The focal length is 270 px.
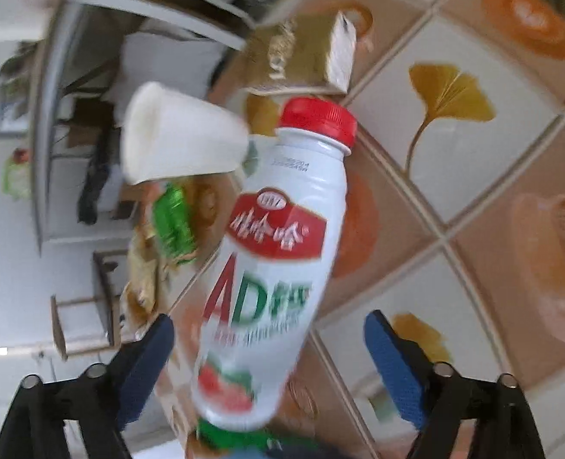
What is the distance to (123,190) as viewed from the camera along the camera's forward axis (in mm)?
1073

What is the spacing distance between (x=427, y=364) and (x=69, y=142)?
187.6 centimetres

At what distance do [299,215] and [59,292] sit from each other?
1.72 meters

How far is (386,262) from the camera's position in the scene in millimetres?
127

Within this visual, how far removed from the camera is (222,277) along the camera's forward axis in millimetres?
117

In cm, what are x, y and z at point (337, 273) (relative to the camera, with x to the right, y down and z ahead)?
(3.1, 2.4, 14.6)

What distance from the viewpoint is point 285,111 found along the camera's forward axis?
11.5cm

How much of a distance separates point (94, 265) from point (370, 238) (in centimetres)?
141.2

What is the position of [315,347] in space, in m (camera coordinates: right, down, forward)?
(0.021, 0.073, 0.154)

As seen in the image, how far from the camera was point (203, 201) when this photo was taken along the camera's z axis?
0.24m

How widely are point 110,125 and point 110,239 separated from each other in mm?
601

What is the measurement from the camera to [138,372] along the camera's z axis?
73 millimetres

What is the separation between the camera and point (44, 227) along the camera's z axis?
811mm

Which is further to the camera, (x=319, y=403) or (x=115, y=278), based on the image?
(x=115, y=278)

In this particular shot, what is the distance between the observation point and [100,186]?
0.98 meters

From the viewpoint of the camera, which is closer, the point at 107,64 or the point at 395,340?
the point at 395,340

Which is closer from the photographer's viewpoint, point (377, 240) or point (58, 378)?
point (377, 240)
